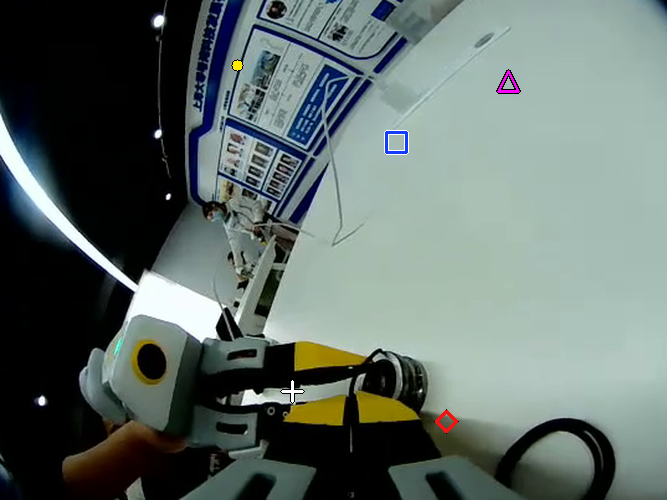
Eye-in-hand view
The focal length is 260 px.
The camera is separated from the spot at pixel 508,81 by 16.0 cm.
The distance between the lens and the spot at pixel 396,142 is 36.5 cm.
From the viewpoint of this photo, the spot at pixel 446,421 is 9.7 cm away.
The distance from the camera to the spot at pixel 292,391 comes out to 29.6 cm.
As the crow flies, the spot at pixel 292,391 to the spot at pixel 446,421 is 24.6 cm.
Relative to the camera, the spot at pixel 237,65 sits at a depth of 191.7 cm.
